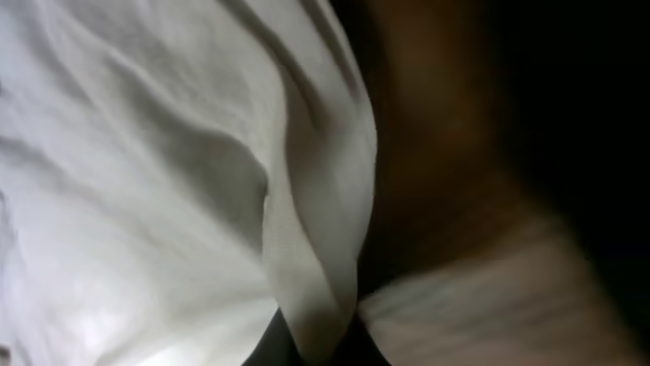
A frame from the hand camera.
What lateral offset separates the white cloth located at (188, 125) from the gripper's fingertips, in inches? 1.5 inches left.
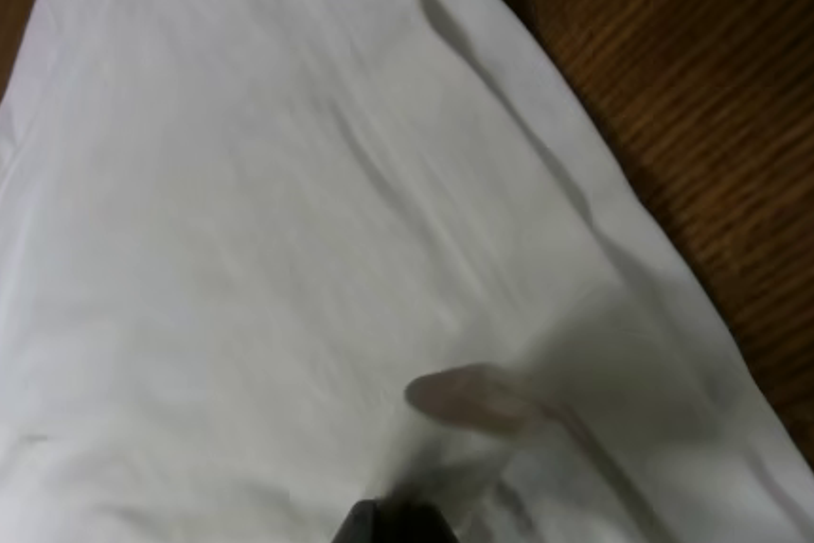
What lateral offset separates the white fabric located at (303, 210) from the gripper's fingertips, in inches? 1.0 inches left.
